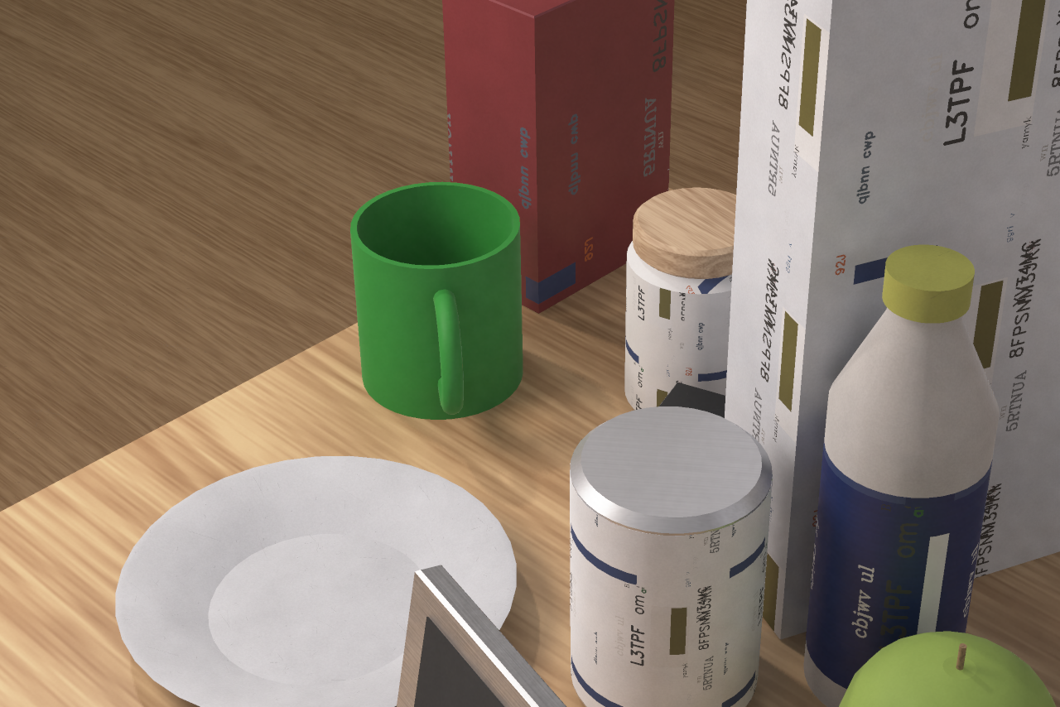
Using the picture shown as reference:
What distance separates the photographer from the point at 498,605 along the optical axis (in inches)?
30.09

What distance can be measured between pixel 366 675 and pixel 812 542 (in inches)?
7.25

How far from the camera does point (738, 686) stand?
0.721 metres

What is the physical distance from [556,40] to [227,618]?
0.312 m

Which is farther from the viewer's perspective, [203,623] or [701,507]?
[203,623]

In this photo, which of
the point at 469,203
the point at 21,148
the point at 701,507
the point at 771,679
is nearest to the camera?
the point at 701,507

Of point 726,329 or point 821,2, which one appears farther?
point 726,329

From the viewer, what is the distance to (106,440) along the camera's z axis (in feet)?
7.299

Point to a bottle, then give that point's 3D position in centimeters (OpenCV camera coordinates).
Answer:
[901,474], at (13.0, 4.2, 66.1)

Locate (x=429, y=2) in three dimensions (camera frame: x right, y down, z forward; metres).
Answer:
(-0.171, -0.597, 3.226)

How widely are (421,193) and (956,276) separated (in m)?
0.339

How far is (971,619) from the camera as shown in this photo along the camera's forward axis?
78.0 centimetres

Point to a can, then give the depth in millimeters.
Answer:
[667,560], 671 millimeters

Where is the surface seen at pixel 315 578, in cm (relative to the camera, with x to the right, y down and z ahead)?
(-9.0, 9.5, 80.1)

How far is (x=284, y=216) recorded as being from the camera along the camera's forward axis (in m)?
2.644

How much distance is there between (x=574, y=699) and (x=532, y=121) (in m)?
0.298

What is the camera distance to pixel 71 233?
261.5 centimetres

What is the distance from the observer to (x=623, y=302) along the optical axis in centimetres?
98.0

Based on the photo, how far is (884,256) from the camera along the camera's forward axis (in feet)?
2.231
